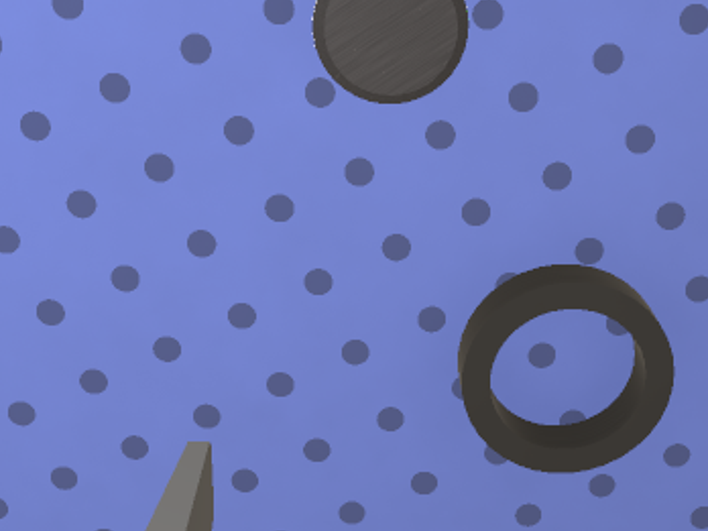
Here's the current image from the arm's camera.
Compute the depth of the can seen at column 389, row 15 in camera coordinates. Report lengths in centimetres. Roughly is fine.
38 cm.
Compute the depth of pixel column 198, row 322 in camera coordinates. Report lengths in centimetres. Roughly is fine.
56 cm.
What depth would a depth sensor at the camera report for pixel column 593, row 226? Report lengths in centimetres. Roughly is fine.
54 cm.
